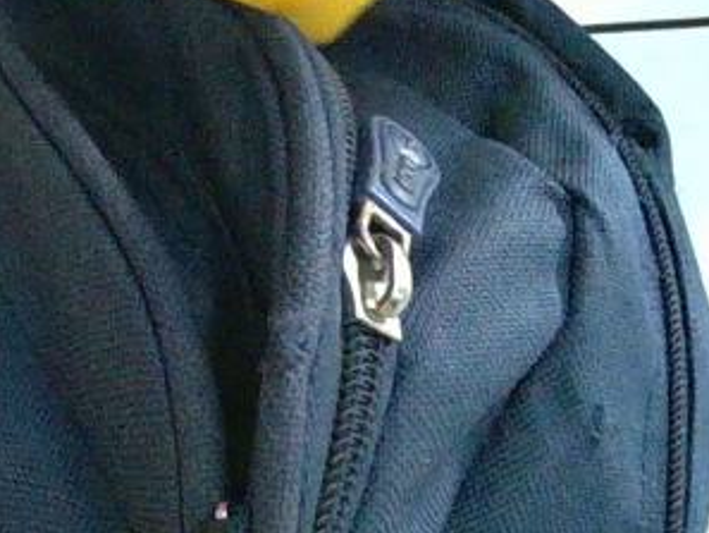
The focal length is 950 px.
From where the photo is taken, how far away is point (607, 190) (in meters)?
0.153

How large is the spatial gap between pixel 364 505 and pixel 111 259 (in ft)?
0.153

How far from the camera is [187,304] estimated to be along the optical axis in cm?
12.4

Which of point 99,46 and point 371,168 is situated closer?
point 371,168

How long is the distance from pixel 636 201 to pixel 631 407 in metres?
0.034

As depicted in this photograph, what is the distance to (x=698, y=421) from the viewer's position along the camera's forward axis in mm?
147

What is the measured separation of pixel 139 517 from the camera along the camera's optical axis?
0.375 feet

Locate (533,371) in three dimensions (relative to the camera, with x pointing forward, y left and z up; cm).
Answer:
(14.1, -2.5, -1.5)

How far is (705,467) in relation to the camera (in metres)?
0.149

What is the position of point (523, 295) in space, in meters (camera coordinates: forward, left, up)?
(0.139, -0.024, -0.004)

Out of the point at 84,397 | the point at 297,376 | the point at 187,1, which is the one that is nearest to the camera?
the point at 297,376

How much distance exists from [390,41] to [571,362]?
0.070 m

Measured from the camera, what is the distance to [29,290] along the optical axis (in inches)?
5.52

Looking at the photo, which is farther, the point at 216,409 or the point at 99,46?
the point at 99,46

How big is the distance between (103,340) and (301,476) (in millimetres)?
38

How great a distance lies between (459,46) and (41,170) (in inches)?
3.03

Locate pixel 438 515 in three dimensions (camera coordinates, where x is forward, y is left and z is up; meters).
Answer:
(0.125, -0.011, -0.032)

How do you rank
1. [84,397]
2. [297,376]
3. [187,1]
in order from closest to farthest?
[297,376] < [84,397] < [187,1]

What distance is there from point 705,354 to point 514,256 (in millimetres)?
37

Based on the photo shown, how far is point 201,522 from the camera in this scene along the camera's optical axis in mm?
103

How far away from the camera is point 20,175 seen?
0.146m

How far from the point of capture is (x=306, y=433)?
104mm
